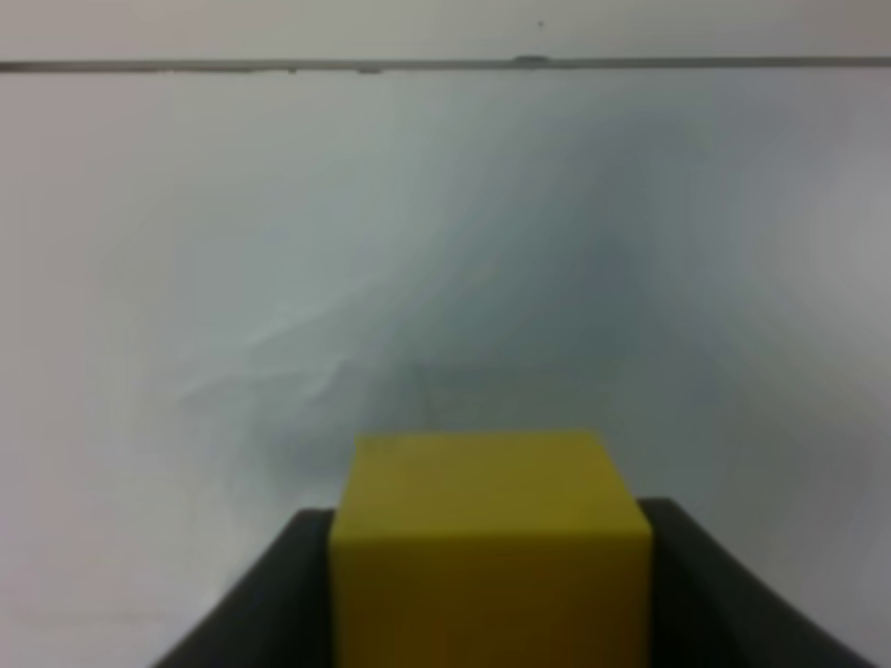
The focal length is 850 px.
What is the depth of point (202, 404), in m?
0.202
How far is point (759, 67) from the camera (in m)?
0.197
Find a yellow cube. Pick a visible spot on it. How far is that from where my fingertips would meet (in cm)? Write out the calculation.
Where the fingertips would meet: at (466, 546), depth ≈ 12.0 cm
Yellow cube: at (487, 550), depth ≈ 11.0 cm
Forward = object depth - fingertip depth = 11.0 - 12.0 = -1.0 cm
Right of the fingertips ≈ 0.3 cm
Down from the fingertips ≈ -0.2 cm
Straight-line distance = sqrt(forward^2 + right^2 + down^2) = sqrt((-1.0)^2 + 0.3^2 + (-0.2)^2) = 1.1 cm
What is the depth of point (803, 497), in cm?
19.7
